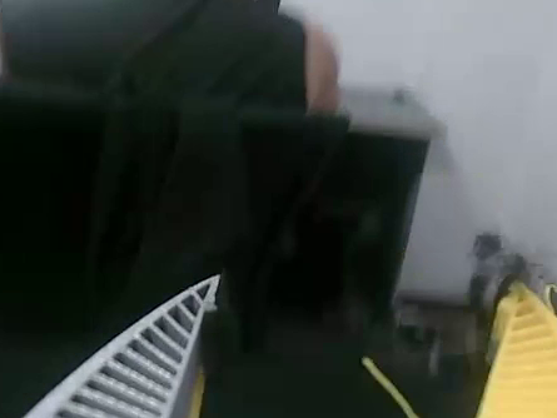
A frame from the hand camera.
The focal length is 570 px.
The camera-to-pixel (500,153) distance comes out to 4.9 ft.
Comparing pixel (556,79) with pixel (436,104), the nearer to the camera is pixel (556,79).
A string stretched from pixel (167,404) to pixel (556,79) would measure 4.6 ft.
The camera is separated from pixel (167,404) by 0.3 ft.
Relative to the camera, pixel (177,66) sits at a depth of 2.2 ft.
